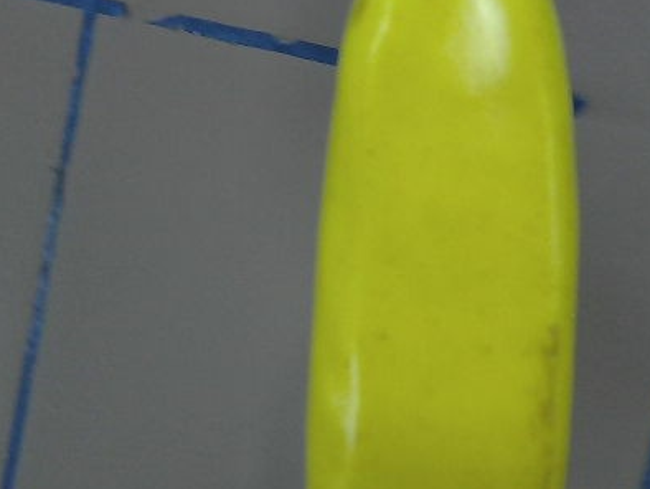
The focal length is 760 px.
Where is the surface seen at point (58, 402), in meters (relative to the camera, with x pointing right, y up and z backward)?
(-0.180, -0.107, -0.525)

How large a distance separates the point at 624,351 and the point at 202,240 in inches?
10.24

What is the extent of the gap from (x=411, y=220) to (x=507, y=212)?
0.043ft

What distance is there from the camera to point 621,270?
1.360 ft

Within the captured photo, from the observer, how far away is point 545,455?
4.25 inches

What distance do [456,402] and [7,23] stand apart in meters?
0.494

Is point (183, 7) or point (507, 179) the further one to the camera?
point (183, 7)

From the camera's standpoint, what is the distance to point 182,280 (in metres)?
0.491

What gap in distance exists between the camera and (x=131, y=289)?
0.502 m

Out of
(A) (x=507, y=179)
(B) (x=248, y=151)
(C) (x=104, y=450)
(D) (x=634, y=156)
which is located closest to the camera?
(A) (x=507, y=179)

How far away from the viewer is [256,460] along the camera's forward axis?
487 millimetres

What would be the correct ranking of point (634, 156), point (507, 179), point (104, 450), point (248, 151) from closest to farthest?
point (507, 179) < point (634, 156) < point (248, 151) < point (104, 450)

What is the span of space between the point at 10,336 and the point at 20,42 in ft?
0.647

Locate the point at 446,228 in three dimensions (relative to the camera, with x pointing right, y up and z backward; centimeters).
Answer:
(1.7, 0.2, -10.5)

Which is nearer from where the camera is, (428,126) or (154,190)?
(428,126)

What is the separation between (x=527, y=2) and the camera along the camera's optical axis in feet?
0.362

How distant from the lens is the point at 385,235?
0.108 m

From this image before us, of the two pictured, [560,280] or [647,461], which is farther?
[647,461]

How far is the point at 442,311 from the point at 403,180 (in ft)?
0.063

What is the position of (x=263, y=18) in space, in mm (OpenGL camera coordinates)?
(-37, 136, -461)

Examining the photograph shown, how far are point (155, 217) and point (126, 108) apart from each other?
7.2 centimetres

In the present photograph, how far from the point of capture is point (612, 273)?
416 mm

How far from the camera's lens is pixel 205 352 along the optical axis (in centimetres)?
49.1
